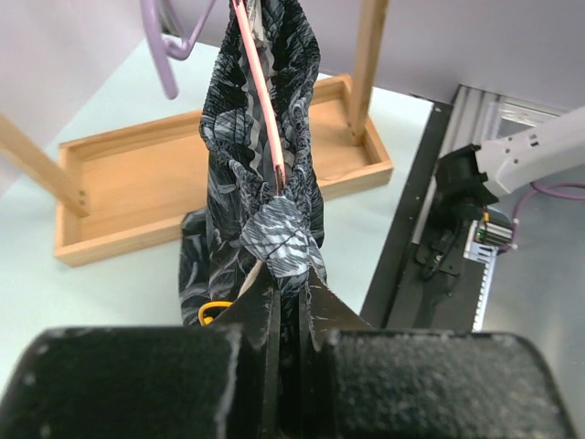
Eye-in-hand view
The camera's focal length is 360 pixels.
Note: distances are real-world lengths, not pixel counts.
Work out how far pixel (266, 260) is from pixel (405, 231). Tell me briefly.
Estimated: 528 millimeters.
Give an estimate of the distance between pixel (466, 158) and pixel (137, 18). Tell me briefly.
Best guess: 812 millimeters.
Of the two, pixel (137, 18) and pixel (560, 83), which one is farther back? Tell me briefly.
Pixel (137, 18) is more distant.
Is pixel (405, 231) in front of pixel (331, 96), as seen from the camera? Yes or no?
Yes
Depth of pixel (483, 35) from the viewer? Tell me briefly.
Looks like 633 millimeters.
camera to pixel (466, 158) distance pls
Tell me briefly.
477 millimeters.
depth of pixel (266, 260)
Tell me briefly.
Pixel (266, 260) sits about 111 millimeters away.
